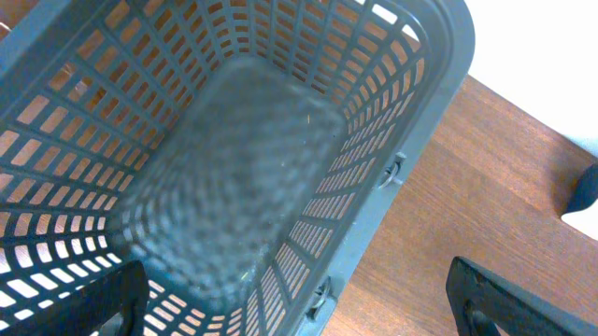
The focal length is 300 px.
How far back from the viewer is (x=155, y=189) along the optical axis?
457 mm

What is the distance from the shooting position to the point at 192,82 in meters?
0.451

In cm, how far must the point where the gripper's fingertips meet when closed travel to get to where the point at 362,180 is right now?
16.7

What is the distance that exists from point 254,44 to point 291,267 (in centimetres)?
34.0

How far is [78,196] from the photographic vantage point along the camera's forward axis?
0.378 metres

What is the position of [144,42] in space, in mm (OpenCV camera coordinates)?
(-176, -143, 338)

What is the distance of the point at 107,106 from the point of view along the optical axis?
1.135ft

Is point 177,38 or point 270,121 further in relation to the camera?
point 270,121

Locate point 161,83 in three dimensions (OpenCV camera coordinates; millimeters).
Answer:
(-179, -110, 387)

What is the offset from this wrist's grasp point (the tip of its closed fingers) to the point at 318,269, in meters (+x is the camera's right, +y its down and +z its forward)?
(0.013, 0.037, 0.119)

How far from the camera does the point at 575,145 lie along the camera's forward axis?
0.546 metres

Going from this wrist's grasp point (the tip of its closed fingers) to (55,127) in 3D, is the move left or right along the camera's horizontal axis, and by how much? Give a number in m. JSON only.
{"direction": "left", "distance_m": 0.227}

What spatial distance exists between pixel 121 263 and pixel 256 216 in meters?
0.203

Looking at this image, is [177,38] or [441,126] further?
[441,126]

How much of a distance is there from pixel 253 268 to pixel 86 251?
218 millimetres

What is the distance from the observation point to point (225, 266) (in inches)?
17.54

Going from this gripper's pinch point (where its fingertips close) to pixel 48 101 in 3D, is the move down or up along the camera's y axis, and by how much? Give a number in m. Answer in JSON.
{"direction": "up", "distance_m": 0.094}

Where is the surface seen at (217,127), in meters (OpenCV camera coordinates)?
(-0.132, -0.066, 0.480)

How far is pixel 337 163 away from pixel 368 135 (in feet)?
0.316

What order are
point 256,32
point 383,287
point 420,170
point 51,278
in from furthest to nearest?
point 420,170 → point 383,287 → point 256,32 → point 51,278

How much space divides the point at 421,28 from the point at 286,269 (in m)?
0.268

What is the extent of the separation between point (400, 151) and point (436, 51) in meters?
0.099

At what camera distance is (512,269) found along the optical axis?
49.7 centimetres

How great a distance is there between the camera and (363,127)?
386 millimetres

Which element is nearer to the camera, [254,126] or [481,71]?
[254,126]

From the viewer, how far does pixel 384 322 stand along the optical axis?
0.467 m

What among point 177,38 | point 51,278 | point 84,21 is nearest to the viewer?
point 84,21
